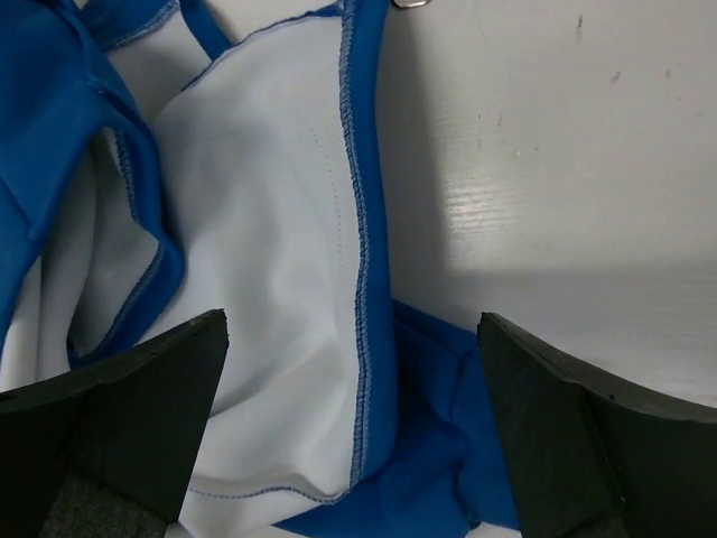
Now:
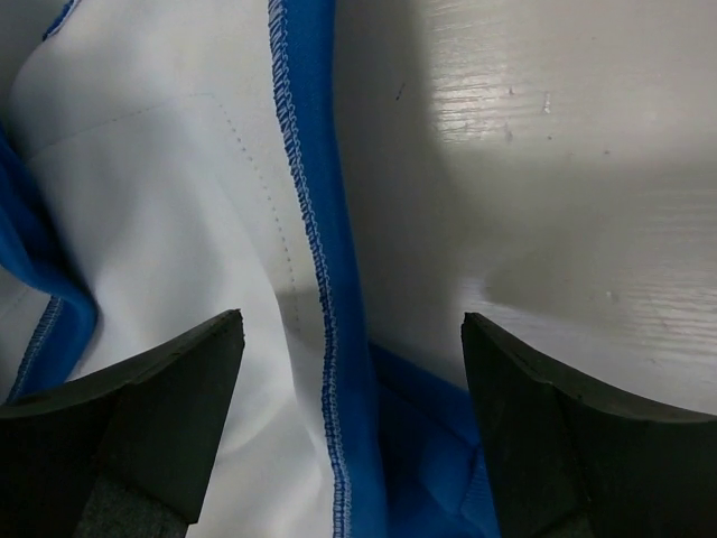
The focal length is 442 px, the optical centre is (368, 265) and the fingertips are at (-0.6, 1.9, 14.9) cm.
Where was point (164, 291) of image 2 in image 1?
[242, 256]
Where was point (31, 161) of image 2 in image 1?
[162, 162]
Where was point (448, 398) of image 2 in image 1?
[447, 329]
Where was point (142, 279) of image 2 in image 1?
[228, 246]
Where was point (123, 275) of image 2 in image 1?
[214, 242]
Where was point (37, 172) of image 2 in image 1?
[164, 169]
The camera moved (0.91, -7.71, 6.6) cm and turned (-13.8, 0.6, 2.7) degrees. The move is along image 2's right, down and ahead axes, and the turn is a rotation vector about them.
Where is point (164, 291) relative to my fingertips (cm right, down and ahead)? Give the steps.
Same point in image 1: (242, 256)
Lens distortion: small
With the camera's turn undone = (242, 256) rotated by (13.8, -0.6, -2.7) degrees = (230, 153)
Disparity in y = 153 - 291 = -138 px
Pixels from centre = 153 - 265 = -112 px
Depth = (focal length · move down - pixels from centre · move ahead) / disparity = (442 · (-7.71) - (-112) · 6.6) / (-138) = (-3407.82 - (-739.2)) / (-138) = -2668.62 / (-138) = 19.3 cm
Right of the camera = (x - centre x) · depth / focal length = (164 - 368) · 19.3 / 442 = -8.9 cm
Down from the camera = (y - centre y) · depth / focal length = (291 - 265) · 19.3 / 442 = 1.1 cm
From the fingertips = (right, down, depth) - fingertips = (-8.9, 1.1, 19.3) - (-0.6, 1.9, 14.9) = (-8.3, -0.8, 4.4) cm
Between the fingers? no
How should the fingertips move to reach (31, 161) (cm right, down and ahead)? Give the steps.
Same point in image 1: (162, 162)
Lens distortion: small
With the camera's turn undone = (162, 162) rotated by (13.8, -0.6, -2.7) degrees = (130, 51)
Disparity in y = 51 - 161 = -110 px
Pixels from centre = 51 - 265 = -214 px
Depth = (focal length · move down - pixels from centre · move ahead) / disparity = (442 · (-7.71) - (-214) · 6.6) / (-110) = (-3407.82 - (-1412.4)) / (-110) = -1995.42 / (-110) = 18.1 cm
Right of the camera ≈ -14.0 cm
Down from the camera ≈ -4.3 cm
From the fingertips = (right, down, depth) - fingertips = (-14.0, -4.3, 18.1) - (-0.6, 1.9, 14.9) = (-13.4, -6.2, 3.2) cm
Between the fingers? no
